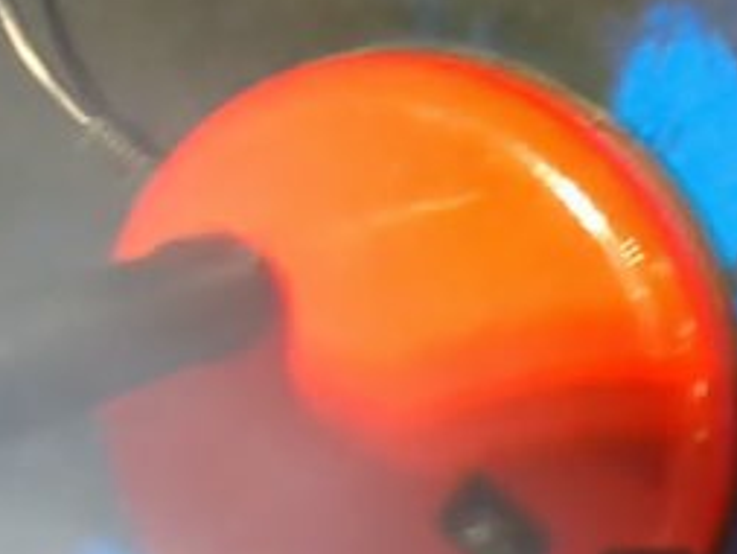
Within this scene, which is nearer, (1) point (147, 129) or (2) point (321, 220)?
(2) point (321, 220)

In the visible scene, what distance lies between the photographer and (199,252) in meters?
0.26

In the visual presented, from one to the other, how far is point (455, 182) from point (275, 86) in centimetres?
4.4

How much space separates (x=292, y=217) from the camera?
26.2 centimetres

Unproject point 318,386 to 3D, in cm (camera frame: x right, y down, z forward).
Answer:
(-1.0, 2.2, 26.4)

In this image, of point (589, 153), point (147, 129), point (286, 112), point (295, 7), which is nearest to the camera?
point (589, 153)

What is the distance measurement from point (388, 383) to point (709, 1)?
0.09m

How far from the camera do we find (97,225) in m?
0.31

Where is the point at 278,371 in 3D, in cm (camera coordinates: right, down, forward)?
(-1.8, 1.9, 26.7)

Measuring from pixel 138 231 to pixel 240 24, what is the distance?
0.05 meters

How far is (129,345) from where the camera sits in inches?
8.91

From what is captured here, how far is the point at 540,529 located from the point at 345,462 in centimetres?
4.2

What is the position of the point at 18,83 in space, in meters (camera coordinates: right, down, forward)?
(-0.083, -0.046, 0.318)

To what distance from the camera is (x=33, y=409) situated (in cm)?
20.6

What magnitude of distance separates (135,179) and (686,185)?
5.01 inches

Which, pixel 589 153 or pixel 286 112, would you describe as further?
pixel 286 112

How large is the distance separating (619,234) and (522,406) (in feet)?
0.12

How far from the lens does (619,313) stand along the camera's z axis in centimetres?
23.8

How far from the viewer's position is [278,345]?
0.874 feet

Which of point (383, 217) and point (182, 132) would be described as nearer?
point (383, 217)

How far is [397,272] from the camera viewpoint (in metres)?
0.25

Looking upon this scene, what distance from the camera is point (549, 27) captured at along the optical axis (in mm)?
257

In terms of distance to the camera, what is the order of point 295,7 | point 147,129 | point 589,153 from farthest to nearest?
point 147,129, point 295,7, point 589,153
